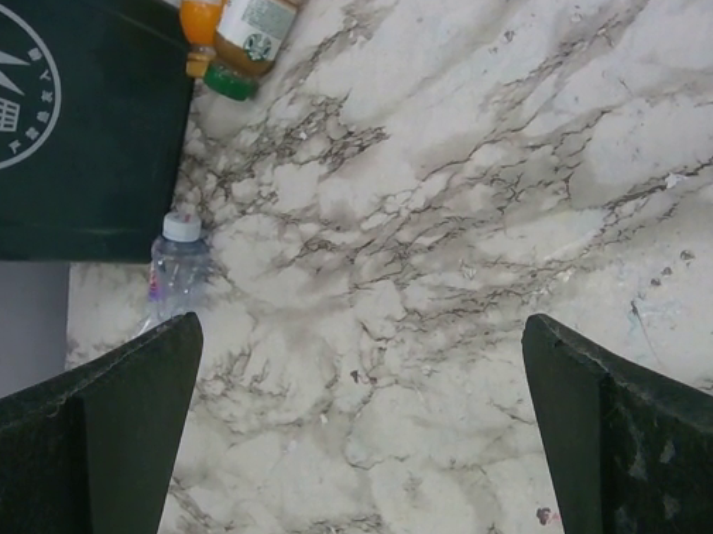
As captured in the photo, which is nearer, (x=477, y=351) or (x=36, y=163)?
(x=477, y=351)

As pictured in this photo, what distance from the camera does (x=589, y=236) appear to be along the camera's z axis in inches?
11.32

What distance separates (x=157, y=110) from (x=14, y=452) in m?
0.516

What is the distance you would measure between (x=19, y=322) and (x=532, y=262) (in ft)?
2.272

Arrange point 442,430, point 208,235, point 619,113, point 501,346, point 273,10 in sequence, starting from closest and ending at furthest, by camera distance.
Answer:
point 619,113
point 501,346
point 442,430
point 273,10
point 208,235

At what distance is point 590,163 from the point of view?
29.0 cm

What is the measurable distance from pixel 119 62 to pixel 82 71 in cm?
3.5

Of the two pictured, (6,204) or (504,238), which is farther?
(6,204)

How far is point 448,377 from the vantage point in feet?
1.118

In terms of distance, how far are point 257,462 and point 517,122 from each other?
0.331 metres

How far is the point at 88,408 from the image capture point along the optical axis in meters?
0.096

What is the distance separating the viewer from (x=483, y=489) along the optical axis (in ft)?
1.046

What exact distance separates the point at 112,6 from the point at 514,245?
41.2 centimetres

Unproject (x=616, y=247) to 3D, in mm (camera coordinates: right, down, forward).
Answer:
(134, -10, 278)

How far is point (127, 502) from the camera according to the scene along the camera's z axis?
0.110 metres

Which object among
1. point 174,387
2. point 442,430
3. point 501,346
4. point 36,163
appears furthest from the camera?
point 36,163

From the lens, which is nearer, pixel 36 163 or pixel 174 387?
pixel 174 387

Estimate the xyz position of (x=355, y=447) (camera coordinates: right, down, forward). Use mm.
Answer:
(-1, 125, 388)

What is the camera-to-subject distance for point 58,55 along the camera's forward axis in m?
0.462

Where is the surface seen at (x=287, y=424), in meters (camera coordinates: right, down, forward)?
(-0.054, 0.123, 0.437)

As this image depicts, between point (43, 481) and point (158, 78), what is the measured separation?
0.518 m

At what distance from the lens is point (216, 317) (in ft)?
1.677

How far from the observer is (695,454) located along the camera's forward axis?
0.216 ft
